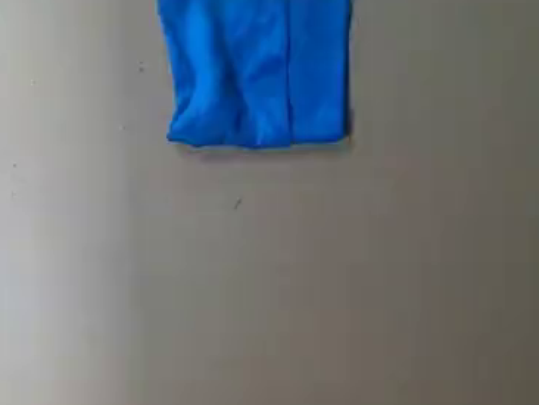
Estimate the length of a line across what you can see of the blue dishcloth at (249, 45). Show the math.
Real size ≈ 17.1 cm
Edges: (166, 52), (350, 38)
Size in the image = √((350 − 166)² + (52 − 38)²) = 185 px
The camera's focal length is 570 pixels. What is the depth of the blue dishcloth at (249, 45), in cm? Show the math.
Depth = focal length × real size / size in the image = 570 × 17.1 / 185 = 52.7 cm
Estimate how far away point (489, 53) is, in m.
0.532
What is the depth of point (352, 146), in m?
0.556
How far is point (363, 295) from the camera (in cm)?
59.2
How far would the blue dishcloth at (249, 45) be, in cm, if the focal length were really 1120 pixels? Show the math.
Depth = focal length × real size / size in the image = 1120 × 17.1 / 185 = 103.5 cm
